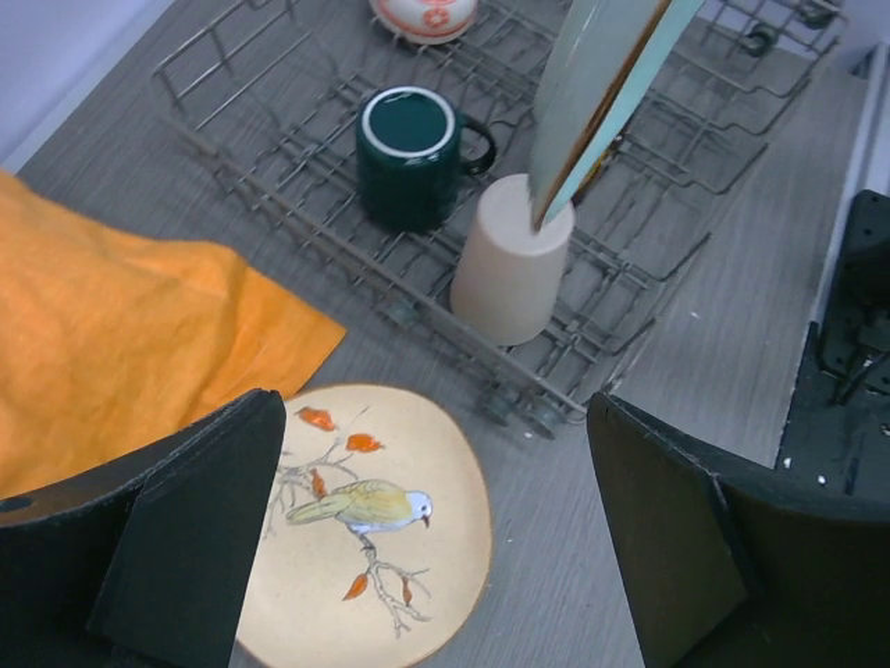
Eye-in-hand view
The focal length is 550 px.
Tell me the width of the dark teal handled mug located at x=409, y=159 in the real world.
A) 19.4 centimeters B) 10.4 centimeters C) 36.1 centimeters D) 5.6 centimeters
Answer: B
Determine the distance from the dark teal handled mug located at x=409, y=159 to the plate located at x=363, y=585.
A) 53.3 centimeters B) 30.7 centimeters
Answer: B
For this image, determine the depth of the plate located at x=363, y=585.
A) 22.7 centimeters B) 108.3 centimeters C) 38.2 centimeters D) 64.3 centimeters
Answer: C
